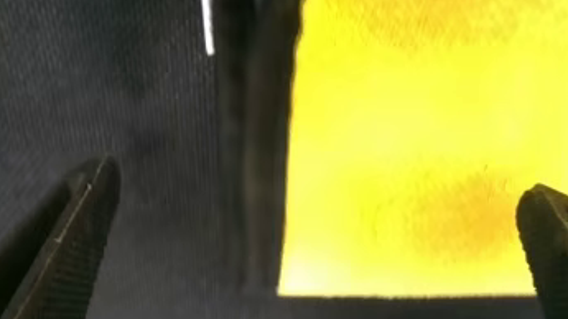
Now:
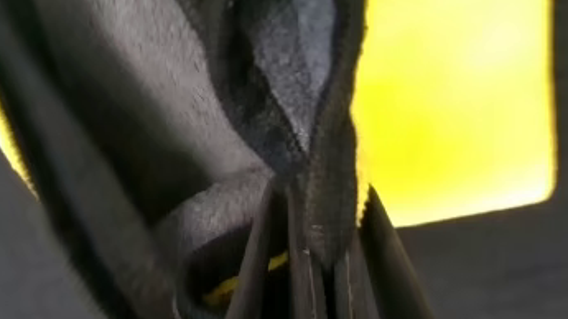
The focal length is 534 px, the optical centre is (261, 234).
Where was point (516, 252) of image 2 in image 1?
out of view
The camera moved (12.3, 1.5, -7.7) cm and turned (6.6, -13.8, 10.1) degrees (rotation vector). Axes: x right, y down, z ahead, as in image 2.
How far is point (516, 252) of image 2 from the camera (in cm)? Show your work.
In image 1: out of view, so can't triangulate
Estimated depth ~ 22.2 cm
